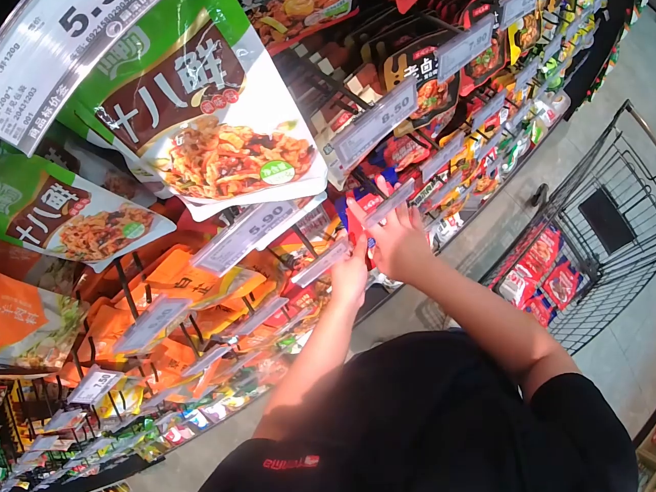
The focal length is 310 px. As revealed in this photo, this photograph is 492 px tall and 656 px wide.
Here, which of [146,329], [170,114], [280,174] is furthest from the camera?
[146,329]

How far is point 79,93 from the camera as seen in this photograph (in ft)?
0.477

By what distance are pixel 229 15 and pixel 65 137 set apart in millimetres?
192

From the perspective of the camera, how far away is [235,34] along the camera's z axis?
0.453 ft

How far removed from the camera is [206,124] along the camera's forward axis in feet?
0.599

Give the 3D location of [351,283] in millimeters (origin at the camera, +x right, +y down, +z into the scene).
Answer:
(36, 58, 491)

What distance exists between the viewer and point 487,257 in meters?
1.391

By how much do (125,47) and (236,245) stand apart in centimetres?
18.2

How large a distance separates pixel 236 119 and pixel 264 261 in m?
0.460

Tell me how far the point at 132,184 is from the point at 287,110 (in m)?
0.208

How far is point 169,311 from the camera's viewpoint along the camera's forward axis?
0.277 meters

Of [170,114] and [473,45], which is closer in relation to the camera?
[170,114]

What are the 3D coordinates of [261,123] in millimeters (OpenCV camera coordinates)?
(-41, -77, 184)

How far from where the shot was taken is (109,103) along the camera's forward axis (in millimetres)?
154

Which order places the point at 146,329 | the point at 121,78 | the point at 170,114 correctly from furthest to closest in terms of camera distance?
the point at 146,329 → the point at 170,114 → the point at 121,78

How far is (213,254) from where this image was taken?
0.251 meters

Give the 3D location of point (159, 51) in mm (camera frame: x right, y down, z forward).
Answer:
(-95, -112, 134)

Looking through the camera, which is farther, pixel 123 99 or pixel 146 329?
pixel 146 329

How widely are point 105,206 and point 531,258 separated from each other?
3.791 ft

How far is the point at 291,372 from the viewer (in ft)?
1.541

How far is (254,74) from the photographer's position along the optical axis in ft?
0.514

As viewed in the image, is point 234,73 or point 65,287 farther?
point 65,287

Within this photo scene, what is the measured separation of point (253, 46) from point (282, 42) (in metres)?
0.166
